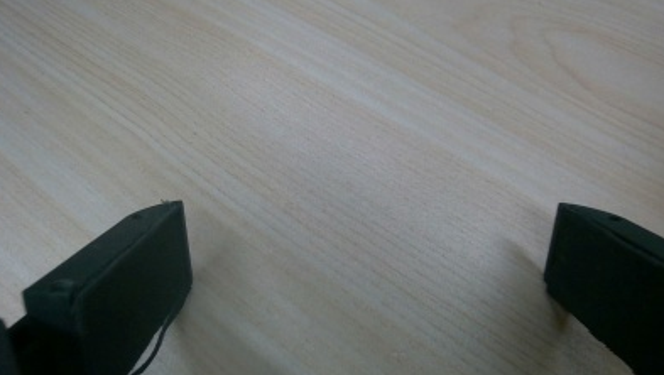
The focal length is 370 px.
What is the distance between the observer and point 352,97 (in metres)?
0.126

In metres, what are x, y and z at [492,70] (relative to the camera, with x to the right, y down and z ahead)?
(0.057, -0.042, 0.131)

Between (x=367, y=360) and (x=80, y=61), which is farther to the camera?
(x=80, y=61)

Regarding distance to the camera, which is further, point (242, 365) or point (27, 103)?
point (27, 103)

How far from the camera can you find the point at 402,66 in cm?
13.2

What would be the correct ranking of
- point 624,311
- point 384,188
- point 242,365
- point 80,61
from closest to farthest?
point 624,311 → point 242,365 → point 384,188 → point 80,61

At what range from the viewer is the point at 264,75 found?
0.427ft

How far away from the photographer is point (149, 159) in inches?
4.53

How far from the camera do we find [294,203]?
108 millimetres

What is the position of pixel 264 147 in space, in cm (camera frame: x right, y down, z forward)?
(-2.1, -1.3, 11.7)

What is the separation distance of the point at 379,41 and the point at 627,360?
11.7 cm

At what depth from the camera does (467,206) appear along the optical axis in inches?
4.23

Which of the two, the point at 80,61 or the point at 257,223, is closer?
the point at 257,223

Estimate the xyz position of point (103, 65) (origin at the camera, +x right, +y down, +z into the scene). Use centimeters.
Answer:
(-8.3, -4.4, 13.3)

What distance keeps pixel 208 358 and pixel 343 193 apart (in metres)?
0.056

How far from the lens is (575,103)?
124 millimetres

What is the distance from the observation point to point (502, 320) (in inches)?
3.69

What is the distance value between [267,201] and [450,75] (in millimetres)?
78

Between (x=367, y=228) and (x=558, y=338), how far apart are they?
0.056 metres

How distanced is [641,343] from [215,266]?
9.3 centimetres

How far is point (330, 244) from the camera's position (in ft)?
0.338

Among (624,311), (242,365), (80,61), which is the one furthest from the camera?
(80,61)

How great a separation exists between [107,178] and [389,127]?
0.294 feet
